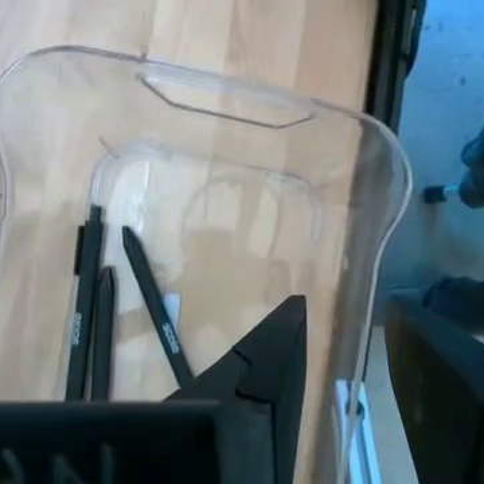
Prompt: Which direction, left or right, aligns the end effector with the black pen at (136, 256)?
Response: left

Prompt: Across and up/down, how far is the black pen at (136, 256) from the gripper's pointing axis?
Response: left: 112 millimeters, down: 40 millimeters

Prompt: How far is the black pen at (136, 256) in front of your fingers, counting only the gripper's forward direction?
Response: 150 millimeters

